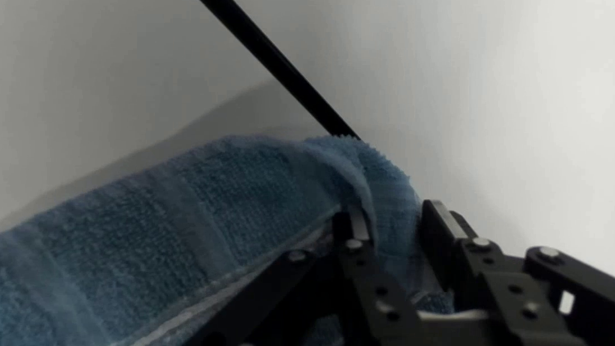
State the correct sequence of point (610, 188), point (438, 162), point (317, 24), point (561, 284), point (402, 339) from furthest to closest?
point (610, 188) → point (438, 162) → point (317, 24) → point (561, 284) → point (402, 339)

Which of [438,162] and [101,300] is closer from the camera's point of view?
[101,300]

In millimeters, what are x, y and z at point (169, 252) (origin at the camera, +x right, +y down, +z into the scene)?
(-51, 30, 144)

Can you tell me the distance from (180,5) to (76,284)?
10.4 centimetres

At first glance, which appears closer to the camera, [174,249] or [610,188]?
[174,249]

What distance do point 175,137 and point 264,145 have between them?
3.3 cm

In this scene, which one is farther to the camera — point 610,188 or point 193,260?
point 610,188

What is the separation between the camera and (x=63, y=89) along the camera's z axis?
5.10 inches

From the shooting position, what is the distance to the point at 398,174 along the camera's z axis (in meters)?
0.159

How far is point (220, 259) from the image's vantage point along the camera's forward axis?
5.95 inches

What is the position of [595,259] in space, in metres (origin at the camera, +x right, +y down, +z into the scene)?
(0.188, 0.056, 0.244)

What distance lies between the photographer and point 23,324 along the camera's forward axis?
0.426 ft

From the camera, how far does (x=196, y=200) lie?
0.146 m

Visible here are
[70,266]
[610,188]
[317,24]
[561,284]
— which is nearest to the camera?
[561,284]

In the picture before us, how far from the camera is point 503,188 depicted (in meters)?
0.208

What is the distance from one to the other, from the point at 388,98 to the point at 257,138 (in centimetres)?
6.4

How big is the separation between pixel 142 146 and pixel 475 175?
0.159 m

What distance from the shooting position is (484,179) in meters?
0.202

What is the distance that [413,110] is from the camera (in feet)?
0.595

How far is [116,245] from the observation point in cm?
13.7

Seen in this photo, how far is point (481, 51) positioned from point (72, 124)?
184 mm

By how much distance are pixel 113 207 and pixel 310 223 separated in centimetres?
7.5

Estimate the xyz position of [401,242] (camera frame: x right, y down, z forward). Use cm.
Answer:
(3.9, 2.9, 15.7)
